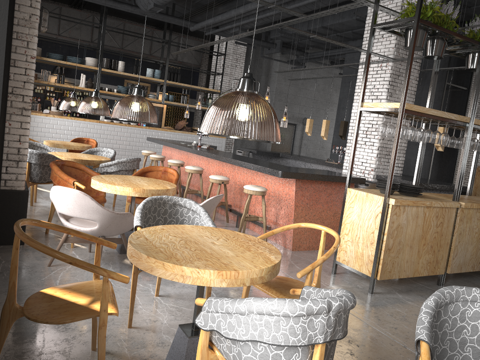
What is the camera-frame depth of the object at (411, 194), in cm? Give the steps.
Opposite edges: (399, 193), (422, 195)
True size across the line of sight: about 27.4 cm
Apparent size = sqrt((422 - 399)^2 + (195 - 193)^2) = 23 px
Focal length: about 420 px
Distance = focal length * true size / apparent size = 420 * 27.4 / 23 = 500.3 cm
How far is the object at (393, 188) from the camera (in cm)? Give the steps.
Opposite edges: (375, 186), (399, 186)
True size across the line of sight: about 26.8 cm
Apparent size = 399 - 375 = 24 px
Distance = focal length * true size / apparent size = 420 * 26.8 / 24 = 469.0 cm
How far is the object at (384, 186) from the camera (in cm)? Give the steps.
Opposite edges: (375, 186), (399, 186)
True size across the line of sight: about 26.7 cm
Apparent size = 399 - 375 = 24 px
Distance = focal length * true size / apparent size = 420 * 26.7 / 24 = 467.2 cm
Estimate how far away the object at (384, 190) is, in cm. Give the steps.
Opposite edges: (378, 188), (398, 190)
True size across the line of sight: about 22.3 cm
Apparent size = sqrt((398 - 378)^2 + (190 - 188)^2) = 20 px
Distance = focal length * true size / apparent size = 420 * 22.3 / 20 = 468.3 cm
